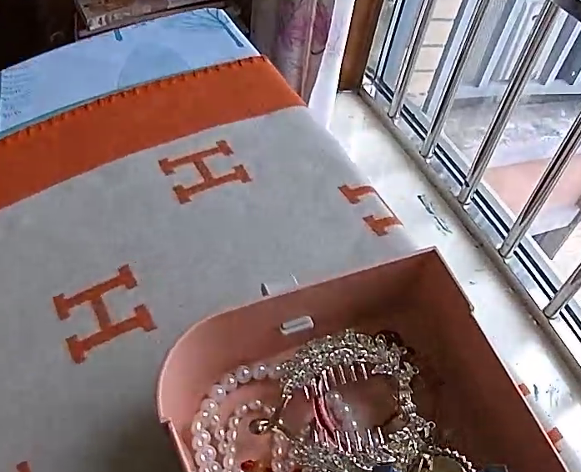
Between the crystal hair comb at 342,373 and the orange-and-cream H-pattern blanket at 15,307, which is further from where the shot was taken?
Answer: The orange-and-cream H-pattern blanket
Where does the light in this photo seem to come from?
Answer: It looks like daylight coming in through the window on the right.
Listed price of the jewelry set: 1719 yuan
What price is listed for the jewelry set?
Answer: The listed price is 1719 yuan.
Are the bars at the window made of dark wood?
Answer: No, the bars at the window are shiny, silver-coloured metal.
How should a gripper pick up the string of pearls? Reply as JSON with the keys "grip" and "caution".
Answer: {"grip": "pinch the strand lightly and lift it slowly", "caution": "check that it is not tangled with the other jewelry before pulling"}
